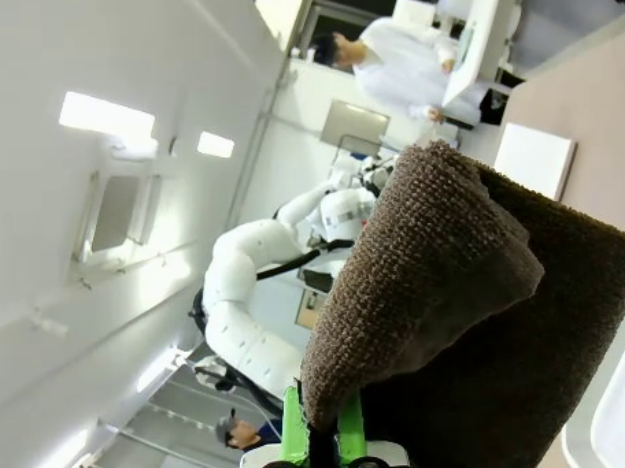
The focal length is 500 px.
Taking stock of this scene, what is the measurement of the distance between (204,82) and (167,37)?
861 millimetres

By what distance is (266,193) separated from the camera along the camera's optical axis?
6.052 m

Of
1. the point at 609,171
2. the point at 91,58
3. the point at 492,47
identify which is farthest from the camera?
the point at 91,58

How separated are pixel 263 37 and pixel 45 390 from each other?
403.1 centimetres

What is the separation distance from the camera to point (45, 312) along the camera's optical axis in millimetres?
2574

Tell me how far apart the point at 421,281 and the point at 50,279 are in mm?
2873

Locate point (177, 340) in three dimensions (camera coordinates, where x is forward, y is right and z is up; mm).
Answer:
(5153, -1444, -1126)

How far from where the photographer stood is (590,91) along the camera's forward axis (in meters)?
0.633

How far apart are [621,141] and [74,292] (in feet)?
9.857

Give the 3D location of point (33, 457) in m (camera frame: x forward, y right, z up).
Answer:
(2.658, -1.806, -1.422)

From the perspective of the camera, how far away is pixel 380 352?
117 mm

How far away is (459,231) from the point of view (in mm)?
112

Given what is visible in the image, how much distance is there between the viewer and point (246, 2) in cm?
421.5

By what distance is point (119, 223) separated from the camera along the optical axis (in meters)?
3.232

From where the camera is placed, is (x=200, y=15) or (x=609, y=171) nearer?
(x=609, y=171)

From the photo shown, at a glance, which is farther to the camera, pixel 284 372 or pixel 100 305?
pixel 100 305

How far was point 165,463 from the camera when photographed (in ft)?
12.266

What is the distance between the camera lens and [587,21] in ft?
8.387

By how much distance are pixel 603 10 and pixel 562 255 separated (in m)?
3.020

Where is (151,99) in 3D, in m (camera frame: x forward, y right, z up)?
(3.181, -1.074, 0.918)

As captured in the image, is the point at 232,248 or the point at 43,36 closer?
the point at 232,248

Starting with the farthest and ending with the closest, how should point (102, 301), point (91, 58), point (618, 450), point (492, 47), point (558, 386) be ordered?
point (102, 301), point (91, 58), point (492, 47), point (618, 450), point (558, 386)

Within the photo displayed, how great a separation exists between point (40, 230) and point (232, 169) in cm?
313.3
